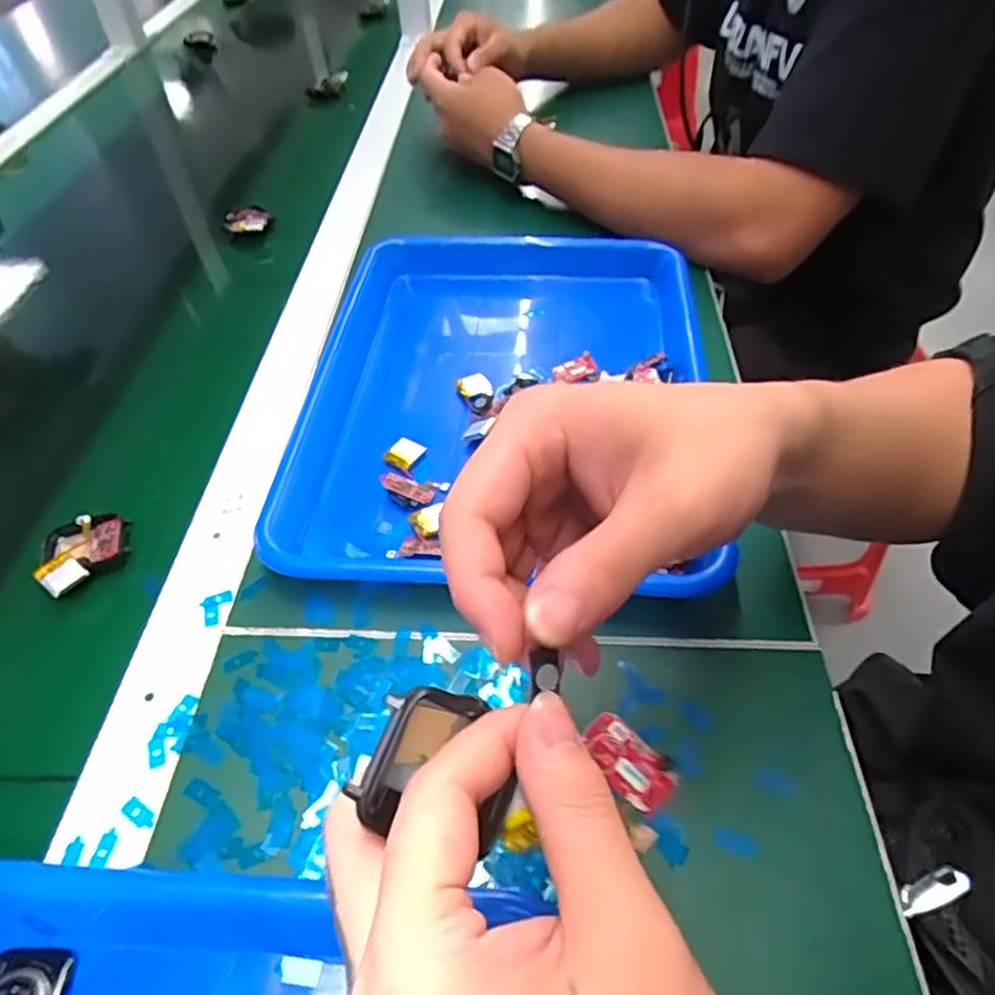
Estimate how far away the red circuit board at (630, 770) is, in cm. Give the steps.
Edges: (585, 729), (669, 800)
Real size ≈ 3.0 cm
Size in pixels = √((669 - 585)² + (800 - 729)²) = 110 px
Focal length ≈ 690 px
Distance = focal length · real size / size in pixels = 690 · 3.0 / 110 = 18.8 cm
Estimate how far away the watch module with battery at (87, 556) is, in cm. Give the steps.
Edges: (33, 576), (130, 524)
Real size ≈ 6.2 cm
Size in pixels = √((130 - 33)² + (576 - 524)²) = 110 px
Distance = focal length · real size / size in pixels = 690 · 6.2 / 110 = 38.9 cm
